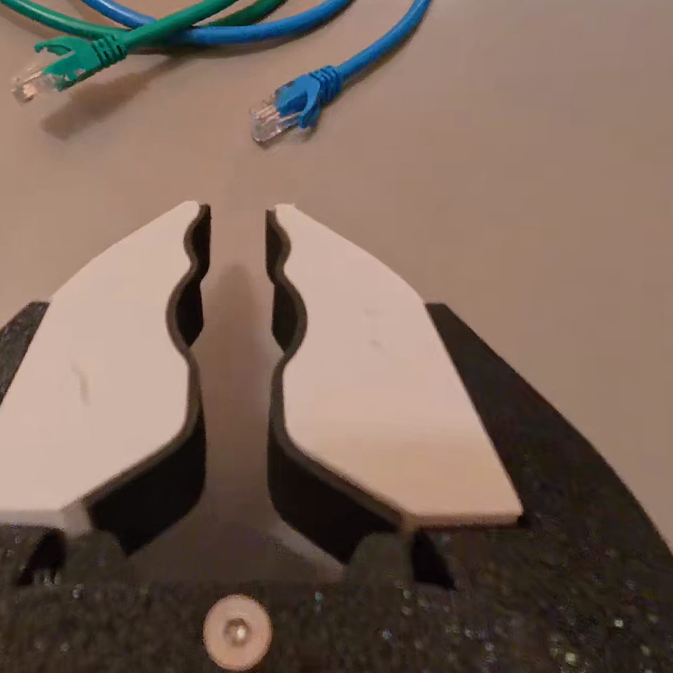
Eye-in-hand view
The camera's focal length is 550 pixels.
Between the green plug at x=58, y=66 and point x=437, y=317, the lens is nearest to point x=437, y=317.
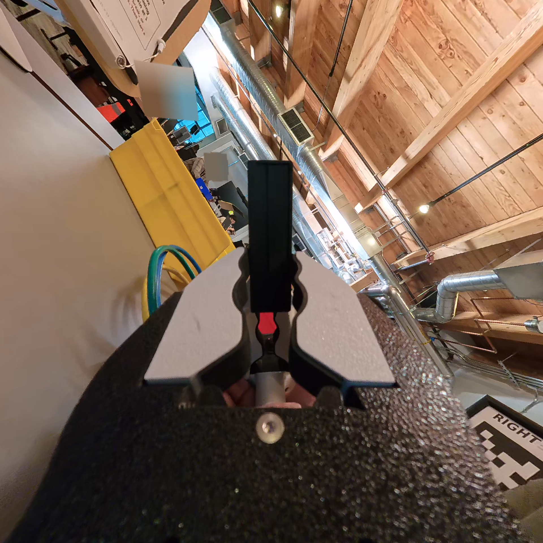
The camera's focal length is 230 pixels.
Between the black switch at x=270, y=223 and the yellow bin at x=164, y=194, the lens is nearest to the black switch.
